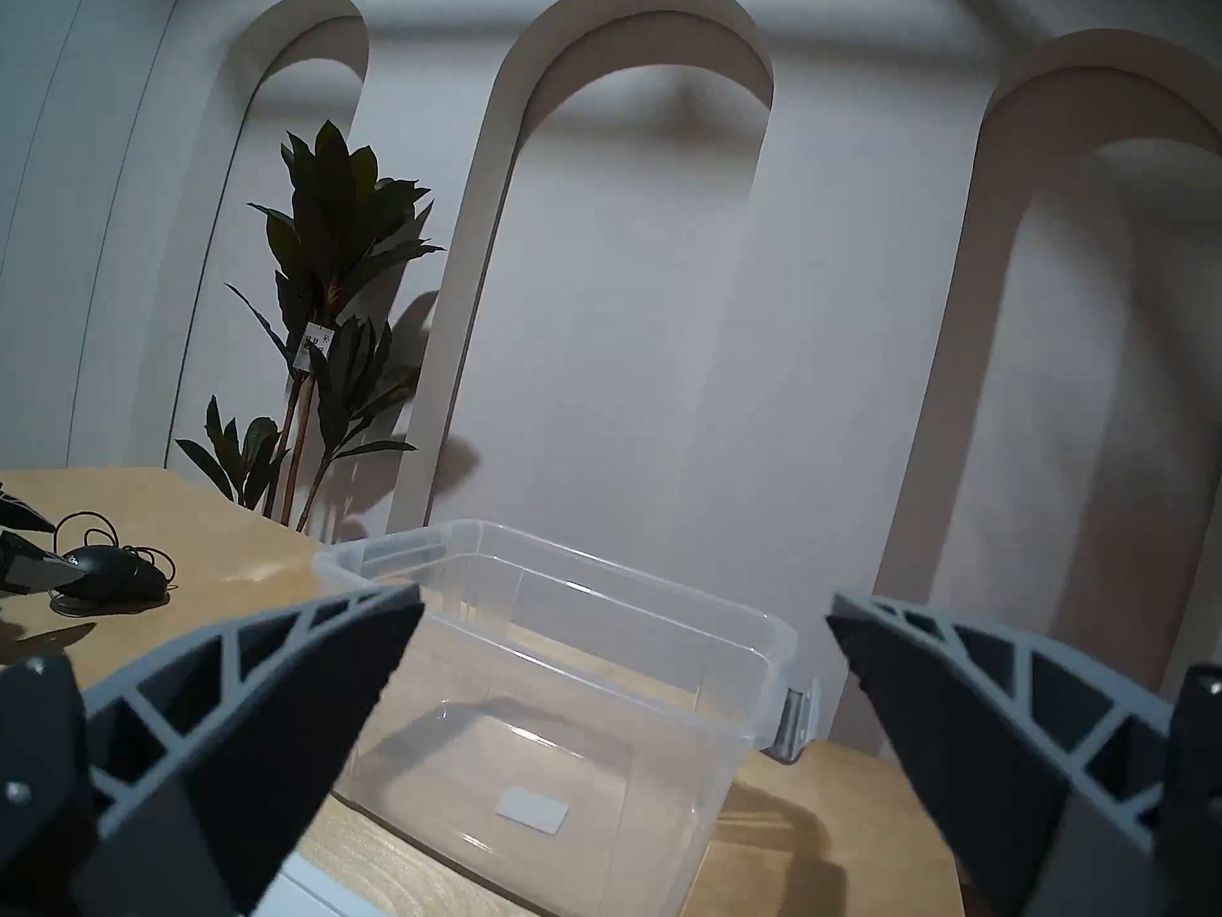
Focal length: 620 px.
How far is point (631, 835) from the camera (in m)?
0.30
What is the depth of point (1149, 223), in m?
1.36
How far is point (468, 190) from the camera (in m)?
1.72
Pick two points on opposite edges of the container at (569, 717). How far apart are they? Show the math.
Real size ≈ 23.3 cm
Edges: (470, 870), (576, 552)
Apparent size = √((576 − 470)² + (870 − 552)²) = 335 px
